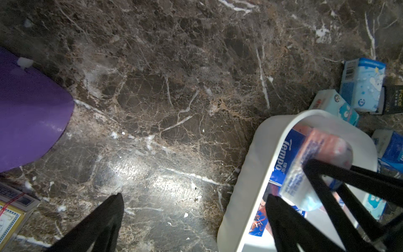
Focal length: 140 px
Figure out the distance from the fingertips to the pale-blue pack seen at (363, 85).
Something like 11.7 inches.
